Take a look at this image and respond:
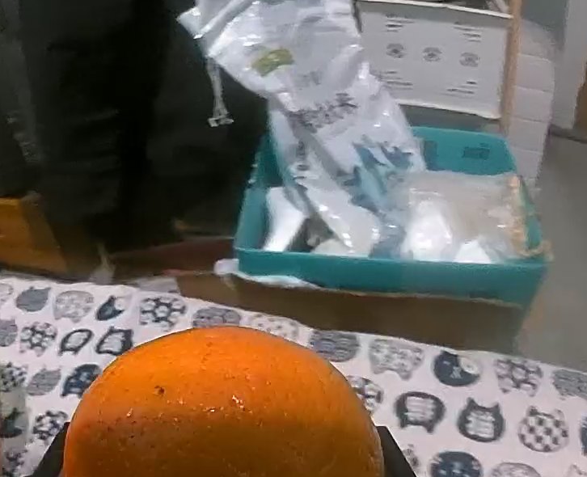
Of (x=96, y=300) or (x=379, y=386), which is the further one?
(x=96, y=300)

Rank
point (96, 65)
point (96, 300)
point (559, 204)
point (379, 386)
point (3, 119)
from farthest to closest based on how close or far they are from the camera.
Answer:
point (559, 204) → point (3, 119) → point (96, 65) → point (96, 300) → point (379, 386)

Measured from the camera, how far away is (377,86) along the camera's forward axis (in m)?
0.64

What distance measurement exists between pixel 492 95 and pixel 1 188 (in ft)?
2.56

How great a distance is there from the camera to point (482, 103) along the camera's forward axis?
2.289 feet

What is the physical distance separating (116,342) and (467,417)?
0.962 ft

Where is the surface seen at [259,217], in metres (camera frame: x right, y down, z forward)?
(-0.042, -0.027, 0.627)

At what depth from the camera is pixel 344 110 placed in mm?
622

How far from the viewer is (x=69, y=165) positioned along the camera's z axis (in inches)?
24.39

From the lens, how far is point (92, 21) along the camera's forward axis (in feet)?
1.71

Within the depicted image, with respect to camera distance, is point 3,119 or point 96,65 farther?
point 3,119

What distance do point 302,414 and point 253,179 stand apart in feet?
1.81

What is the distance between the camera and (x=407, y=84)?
712 millimetres

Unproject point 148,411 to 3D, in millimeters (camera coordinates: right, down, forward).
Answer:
(-24, 28, 76)

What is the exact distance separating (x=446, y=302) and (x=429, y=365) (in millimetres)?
172

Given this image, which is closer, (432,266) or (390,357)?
(390,357)

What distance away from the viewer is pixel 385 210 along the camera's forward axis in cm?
57.9

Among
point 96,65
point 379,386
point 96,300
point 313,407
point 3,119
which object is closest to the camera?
point 313,407

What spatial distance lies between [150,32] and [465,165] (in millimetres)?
469

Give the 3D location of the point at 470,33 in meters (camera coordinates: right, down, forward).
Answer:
(0.255, -0.293, 0.636)

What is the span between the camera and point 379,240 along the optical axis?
0.58m

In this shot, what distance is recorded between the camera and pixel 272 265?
54.0cm

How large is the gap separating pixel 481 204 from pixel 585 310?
589 mm
